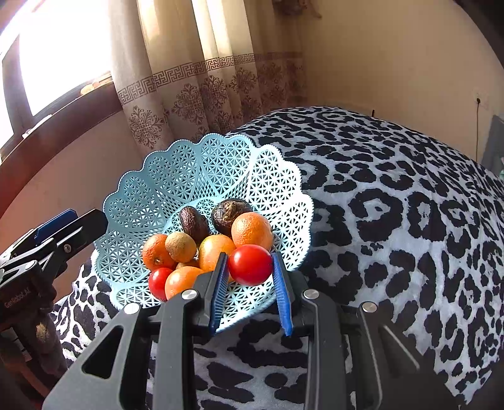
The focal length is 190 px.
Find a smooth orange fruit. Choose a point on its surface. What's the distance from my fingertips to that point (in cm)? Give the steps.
Where the fingertips would meet: pixel (252, 261), depth: about 12.9 cm
Smooth orange fruit: pixel (251, 228), depth: about 15.6 cm
Ahead = object depth - fingertip depth = 15.6 - 12.9 = 2.7 cm
Right of the fingertips: about 0.0 cm
Down from the fingertips: about -2.0 cm
Total distance = sqrt(ahead^2 + right^2 + down^2) = sqrt(2.7^2 + 0.0^2 + (-2.0)^2) = 3.4 cm
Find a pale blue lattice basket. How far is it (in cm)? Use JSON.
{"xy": [217, 168], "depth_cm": 24.1}
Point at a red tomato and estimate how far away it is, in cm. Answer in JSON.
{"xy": [249, 264], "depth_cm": 11.0}
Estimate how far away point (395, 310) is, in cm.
11.7
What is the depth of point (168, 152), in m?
0.228
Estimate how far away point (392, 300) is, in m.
0.124
